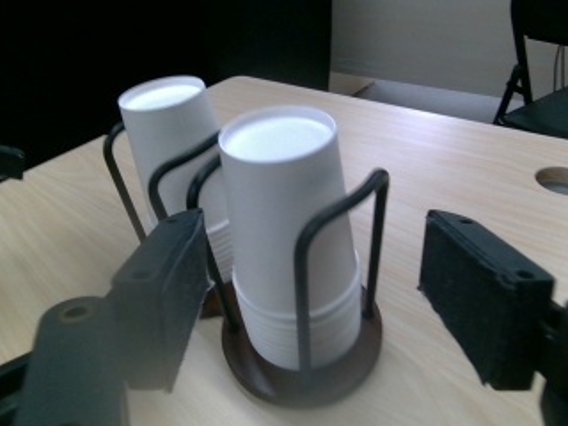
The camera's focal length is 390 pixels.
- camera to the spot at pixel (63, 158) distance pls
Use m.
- Close to 0.529 m.
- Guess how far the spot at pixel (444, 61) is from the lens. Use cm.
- About 149.8 cm.
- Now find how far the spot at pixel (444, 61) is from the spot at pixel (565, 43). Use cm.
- About 74.0 cm.
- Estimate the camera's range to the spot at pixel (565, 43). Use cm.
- It's 79.8 cm away.
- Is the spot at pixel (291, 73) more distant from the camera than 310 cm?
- No
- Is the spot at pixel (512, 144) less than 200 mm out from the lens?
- No
